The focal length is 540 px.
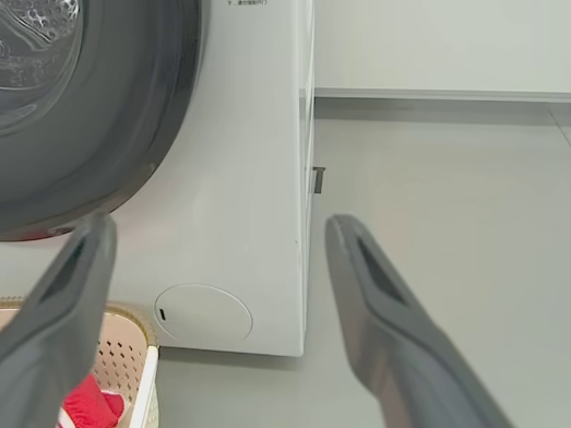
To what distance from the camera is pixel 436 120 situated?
1072mm

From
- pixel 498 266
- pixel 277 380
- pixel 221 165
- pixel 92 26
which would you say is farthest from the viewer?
pixel 498 266

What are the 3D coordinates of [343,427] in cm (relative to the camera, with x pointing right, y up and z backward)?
(5.6, -21.3, -56.7)

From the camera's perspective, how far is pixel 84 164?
40.4 cm

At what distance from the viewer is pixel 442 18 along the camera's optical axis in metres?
0.931

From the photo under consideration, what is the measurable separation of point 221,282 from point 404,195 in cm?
44.5

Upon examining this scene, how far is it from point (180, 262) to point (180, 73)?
8.69 inches

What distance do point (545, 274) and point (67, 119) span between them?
2.070ft

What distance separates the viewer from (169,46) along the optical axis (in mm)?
339

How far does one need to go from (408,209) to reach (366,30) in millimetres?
331

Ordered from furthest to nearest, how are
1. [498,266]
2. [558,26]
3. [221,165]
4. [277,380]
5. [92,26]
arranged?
1. [558,26]
2. [498,266]
3. [277,380]
4. [221,165]
5. [92,26]

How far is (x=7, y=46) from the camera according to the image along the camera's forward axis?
0.416 meters

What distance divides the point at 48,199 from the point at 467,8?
76.9 cm

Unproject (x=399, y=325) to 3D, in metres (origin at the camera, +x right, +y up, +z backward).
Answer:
(0.016, -0.016, -0.081)

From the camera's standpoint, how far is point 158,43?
0.340 meters

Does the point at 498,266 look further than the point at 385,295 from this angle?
Yes

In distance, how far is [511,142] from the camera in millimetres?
1009

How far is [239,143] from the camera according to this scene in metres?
0.428

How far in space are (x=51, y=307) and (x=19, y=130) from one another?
406mm

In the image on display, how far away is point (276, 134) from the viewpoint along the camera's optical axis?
0.422 metres

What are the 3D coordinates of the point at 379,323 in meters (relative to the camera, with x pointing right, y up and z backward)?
(0.013, -0.016, -0.081)

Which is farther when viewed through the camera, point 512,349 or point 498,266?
point 498,266
